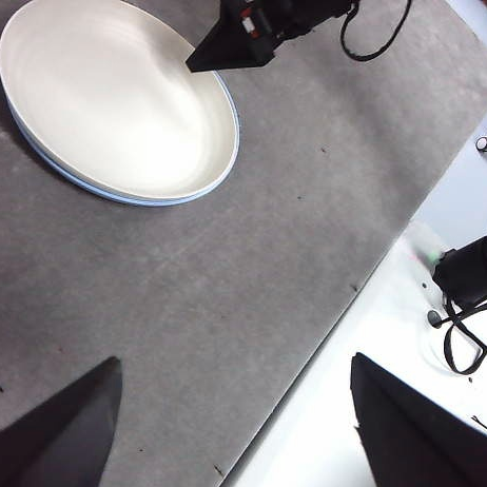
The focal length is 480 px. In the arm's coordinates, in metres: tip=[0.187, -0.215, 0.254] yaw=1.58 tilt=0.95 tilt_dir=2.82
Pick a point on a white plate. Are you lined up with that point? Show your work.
White plate: at (106, 99)
Spot straight below the gripper: (93, 465)
Gap right in the image ≈ -0.034 m (as if seen from straight overhead; perspective puts the point's pixel right of the landing spot)
Gap up in the image ≈ 0.289 m
Image right, in the arm's axes = (cos(yaw), sin(yaw)) = (cos(1.58), sin(1.58)) = (-0.009, 1.000)
Image up, in the arm's axes = (-sin(yaw), cos(yaw)) = (-1.000, -0.009)
Move = gap right × image right + gap up × image up = -0.034 × (-0.009, 1.000) + 0.289 × (-1.000, -0.009) = (-0.289, -0.037) m
Target = tip + move = (0.187, -0.215) + (-0.289, -0.037) = (-0.102, -0.252) m
Length of the move = √((-0.289)² + (-0.037)²) = 0.291 m
Lined up (within 0.02 m)? 0.291 ≥ 0.02, so no
